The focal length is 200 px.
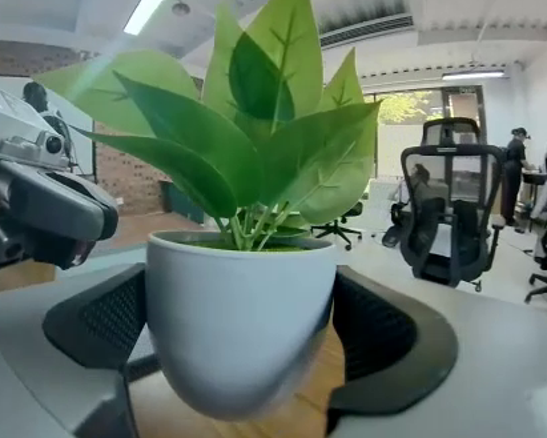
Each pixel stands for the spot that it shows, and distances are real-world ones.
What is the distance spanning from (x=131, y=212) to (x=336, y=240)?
2789 mm

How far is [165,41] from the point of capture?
6.642 ft

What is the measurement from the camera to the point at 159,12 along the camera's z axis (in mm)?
1356

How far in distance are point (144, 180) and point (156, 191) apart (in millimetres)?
259

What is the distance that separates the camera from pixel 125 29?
116.5 centimetres

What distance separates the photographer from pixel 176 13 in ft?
3.793

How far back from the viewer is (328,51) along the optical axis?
217.9 cm

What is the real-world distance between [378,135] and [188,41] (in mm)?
4511

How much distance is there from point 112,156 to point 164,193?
3.095ft

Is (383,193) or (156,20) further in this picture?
(383,193)

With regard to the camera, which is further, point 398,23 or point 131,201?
point 131,201

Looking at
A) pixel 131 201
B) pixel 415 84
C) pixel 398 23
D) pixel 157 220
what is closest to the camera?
pixel 157 220

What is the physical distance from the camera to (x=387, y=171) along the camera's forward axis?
172.98 inches

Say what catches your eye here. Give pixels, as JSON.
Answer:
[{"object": "potted flower", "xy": [240, 324]}]

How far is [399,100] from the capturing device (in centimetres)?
379.3

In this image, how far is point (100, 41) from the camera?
1.326 m

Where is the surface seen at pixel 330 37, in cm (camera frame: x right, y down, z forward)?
(88.0, -231.4, 196.7)

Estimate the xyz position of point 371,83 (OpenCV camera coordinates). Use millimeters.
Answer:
(2371, -2891, 3716)
